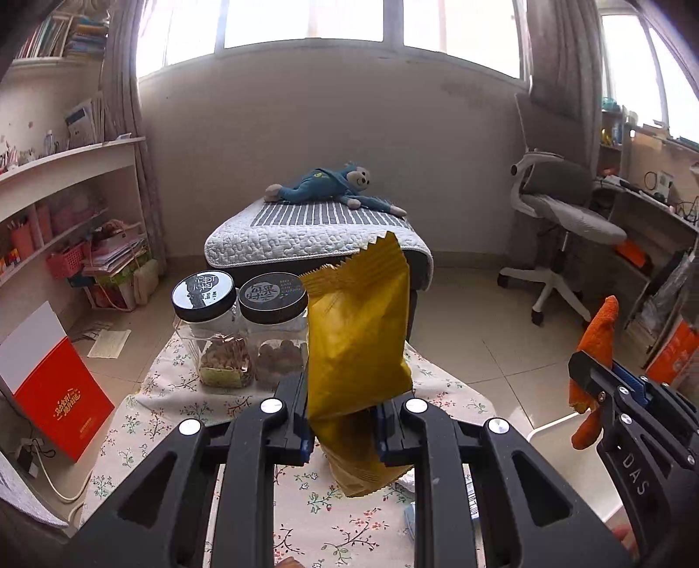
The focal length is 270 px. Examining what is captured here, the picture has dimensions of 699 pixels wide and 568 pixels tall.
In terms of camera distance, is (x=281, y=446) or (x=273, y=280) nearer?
(x=281, y=446)

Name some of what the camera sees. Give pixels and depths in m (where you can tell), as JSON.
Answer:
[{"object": "office chair", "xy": [564, 219], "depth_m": 0.718}, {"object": "red box", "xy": [57, 393]}, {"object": "yellow snack wrapper", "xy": [356, 332], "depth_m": 0.067}, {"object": "blue plush monkey", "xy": [332, 188], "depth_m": 0.851}, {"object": "floral tablecloth", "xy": [149, 411], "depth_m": 0.312}]

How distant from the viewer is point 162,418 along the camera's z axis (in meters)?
0.309

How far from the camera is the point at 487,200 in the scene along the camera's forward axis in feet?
3.861

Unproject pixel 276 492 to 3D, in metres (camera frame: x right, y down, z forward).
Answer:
(-0.080, 0.241, 0.246)

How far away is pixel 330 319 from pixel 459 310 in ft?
3.453

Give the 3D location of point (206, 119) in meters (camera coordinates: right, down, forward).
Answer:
(-0.605, -0.744, 0.899)

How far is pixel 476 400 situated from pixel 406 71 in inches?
48.10

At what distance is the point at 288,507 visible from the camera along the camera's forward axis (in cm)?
23.1

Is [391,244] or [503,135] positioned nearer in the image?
[391,244]

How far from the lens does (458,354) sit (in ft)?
2.661

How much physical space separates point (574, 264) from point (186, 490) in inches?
68.83

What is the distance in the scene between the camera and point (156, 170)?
973 millimetres

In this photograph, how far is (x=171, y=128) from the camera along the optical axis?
2.904ft

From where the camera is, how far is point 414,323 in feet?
3.113

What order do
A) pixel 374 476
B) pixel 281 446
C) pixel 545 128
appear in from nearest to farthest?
pixel 281 446
pixel 374 476
pixel 545 128

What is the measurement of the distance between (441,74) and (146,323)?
165.7cm

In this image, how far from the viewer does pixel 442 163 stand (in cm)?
108.4
